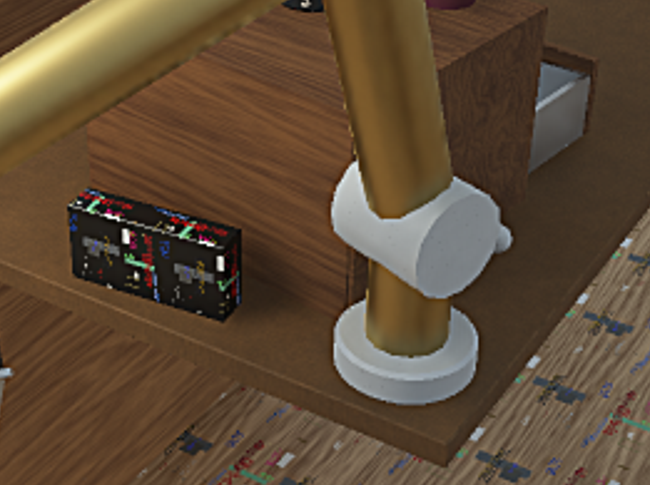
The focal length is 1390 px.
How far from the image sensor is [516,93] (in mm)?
1460

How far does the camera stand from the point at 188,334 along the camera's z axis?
52.82 inches

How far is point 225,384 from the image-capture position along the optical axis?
2.731 meters

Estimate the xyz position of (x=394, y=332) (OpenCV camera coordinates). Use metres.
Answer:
(0.061, 0.079, 1.255)

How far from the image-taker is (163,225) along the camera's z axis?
134.1 cm

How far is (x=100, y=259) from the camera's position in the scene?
1.386 meters

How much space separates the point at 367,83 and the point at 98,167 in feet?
1.684

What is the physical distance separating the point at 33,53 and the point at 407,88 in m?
0.291

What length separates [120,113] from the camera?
144.8 cm

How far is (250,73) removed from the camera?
51.28 inches

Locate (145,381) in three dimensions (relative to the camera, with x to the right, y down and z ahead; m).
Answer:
(-0.316, 0.247, 2.453)

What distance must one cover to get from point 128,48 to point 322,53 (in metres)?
0.383

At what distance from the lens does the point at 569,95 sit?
1.605 m

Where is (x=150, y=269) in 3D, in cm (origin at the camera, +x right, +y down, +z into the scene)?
(-17.1, 2.7, 136.4)

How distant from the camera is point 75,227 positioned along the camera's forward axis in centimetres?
137.8
